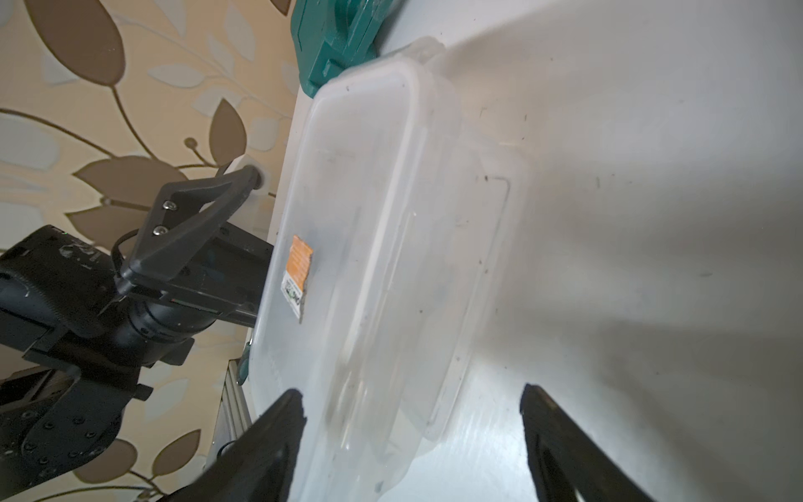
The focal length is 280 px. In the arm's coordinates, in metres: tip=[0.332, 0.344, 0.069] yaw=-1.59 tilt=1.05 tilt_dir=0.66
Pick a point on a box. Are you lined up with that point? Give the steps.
Box: pixel (369, 261)
Going straight down, the gripper lands at: (501, 386)
Gap right in the picture ≈ -0.001 m
Gap up in the picture ≈ 0.045 m
Picture right, in the arm's axes = (cos(yaw), sin(yaw)) = (cos(-1.59), sin(-1.59)) = (-0.019, -1.000)
Picture up, in the arm's axes = (-sin(yaw), cos(yaw)) = (1.000, -0.019)
Move = gap right × picture right + gap up × picture up = -0.001 × (-0.019, -1.000) + 0.045 × (1.000, -0.019) = (0.045, 0.000) m
Goal = tip + move = (0.332, 0.344) + (0.045, 0.000) = (0.377, 0.344) m
Length of the move = √(0.045² + 0.000²) = 0.045 m
Lined up (within 0.02 m)? 0.045 ≥ 0.02, so no
